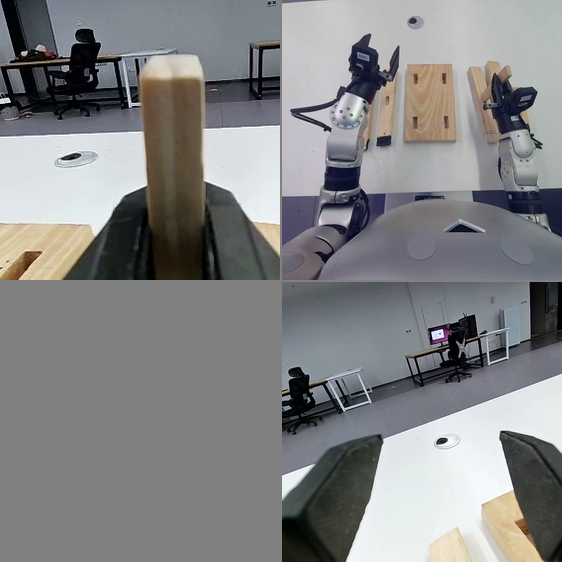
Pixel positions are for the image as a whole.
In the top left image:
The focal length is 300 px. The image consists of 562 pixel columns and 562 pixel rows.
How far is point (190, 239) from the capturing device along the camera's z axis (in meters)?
0.069

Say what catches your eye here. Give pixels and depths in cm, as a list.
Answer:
- crossbar (173,146): 6.6 cm

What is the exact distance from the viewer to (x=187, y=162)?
0.066 m

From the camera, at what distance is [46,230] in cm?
18.9

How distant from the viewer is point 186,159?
0.066 meters

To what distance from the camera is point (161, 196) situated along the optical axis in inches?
2.66

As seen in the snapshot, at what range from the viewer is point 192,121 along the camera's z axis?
6.5 centimetres

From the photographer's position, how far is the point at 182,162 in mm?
66
